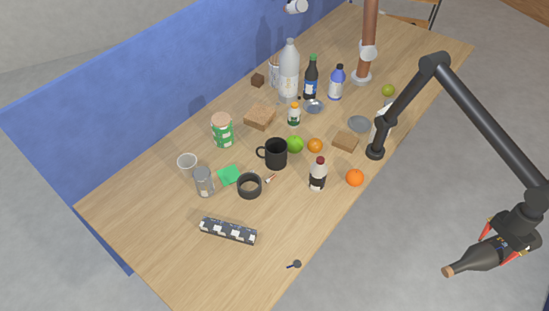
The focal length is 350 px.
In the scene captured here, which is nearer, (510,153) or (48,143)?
(510,153)

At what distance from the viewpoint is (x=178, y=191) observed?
4.383 ft

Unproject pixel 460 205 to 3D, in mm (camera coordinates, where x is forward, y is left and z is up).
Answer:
(2131, -1090, -292)

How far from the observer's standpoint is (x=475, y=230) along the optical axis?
203.1 cm

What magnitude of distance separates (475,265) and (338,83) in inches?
34.63

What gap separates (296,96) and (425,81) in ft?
2.250

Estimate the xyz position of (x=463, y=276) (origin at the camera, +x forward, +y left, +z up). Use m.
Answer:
(1.867, -0.968, -0.619)

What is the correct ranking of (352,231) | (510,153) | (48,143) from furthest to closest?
(352,231), (48,143), (510,153)

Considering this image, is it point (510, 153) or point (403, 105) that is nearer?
point (510, 153)

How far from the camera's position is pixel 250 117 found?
5.002ft

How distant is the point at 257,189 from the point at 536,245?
855 mm

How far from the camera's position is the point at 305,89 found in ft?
5.301

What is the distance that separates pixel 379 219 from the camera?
2.066 meters

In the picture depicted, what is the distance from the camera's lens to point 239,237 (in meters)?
1.176

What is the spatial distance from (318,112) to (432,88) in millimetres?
578

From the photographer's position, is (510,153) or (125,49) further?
(125,49)

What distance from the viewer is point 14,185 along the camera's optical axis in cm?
219.3

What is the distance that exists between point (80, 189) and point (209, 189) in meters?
0.486

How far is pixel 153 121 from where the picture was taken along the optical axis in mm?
1413

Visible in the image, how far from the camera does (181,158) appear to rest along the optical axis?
1.349m

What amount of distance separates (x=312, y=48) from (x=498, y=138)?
1.220m

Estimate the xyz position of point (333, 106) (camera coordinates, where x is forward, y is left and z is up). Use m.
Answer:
(1.631, -0.268, 0.225)

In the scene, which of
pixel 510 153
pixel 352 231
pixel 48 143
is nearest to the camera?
pixel 510 153
